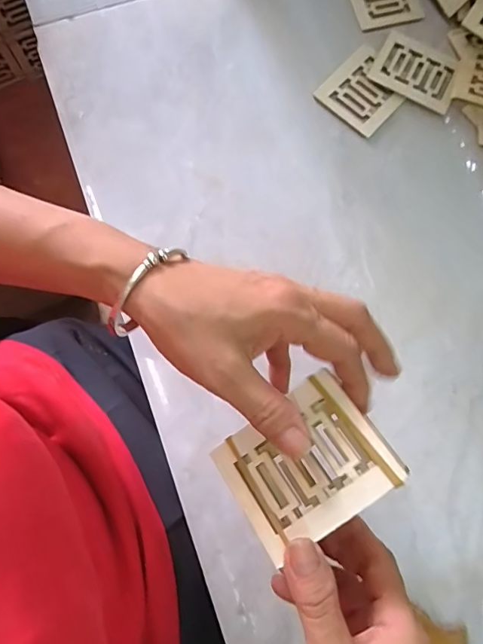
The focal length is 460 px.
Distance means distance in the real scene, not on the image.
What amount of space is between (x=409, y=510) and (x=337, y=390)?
175mm

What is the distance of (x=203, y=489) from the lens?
1.146 ft

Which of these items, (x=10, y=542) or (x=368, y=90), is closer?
(x=10, y=542)

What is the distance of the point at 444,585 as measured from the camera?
0.34 metres

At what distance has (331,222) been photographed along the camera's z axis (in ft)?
1.34

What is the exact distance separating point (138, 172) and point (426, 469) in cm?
34.9

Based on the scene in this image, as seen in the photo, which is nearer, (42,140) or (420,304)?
(420,304)

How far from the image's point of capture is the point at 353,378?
23.9 centimetres

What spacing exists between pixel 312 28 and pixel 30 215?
1.178ft

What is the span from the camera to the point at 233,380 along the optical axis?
216mm

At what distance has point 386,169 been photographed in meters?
0.42

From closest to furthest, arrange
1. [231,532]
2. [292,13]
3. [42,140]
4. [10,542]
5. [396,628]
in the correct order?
[10,542] → [396,628] → [231,532] → [292,13] → [42,140]

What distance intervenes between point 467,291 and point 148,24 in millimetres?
386

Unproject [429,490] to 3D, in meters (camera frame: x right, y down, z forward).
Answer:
(0.146, 0.132, 0.355)

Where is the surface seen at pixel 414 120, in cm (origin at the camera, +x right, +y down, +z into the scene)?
(16.0, -18.7, 42.4)

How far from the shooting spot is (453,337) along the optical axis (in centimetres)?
38.6

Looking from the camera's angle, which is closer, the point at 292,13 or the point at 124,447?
the point at 124,447

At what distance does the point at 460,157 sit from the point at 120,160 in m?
0.31

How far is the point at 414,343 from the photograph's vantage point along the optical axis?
384 mm

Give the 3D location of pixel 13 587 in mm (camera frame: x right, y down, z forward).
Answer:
(-93, 108, 185)

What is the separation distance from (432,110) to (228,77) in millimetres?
193

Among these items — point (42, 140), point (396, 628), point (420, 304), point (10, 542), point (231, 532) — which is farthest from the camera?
point (42, 140)

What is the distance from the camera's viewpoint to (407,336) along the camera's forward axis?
0.39 meters
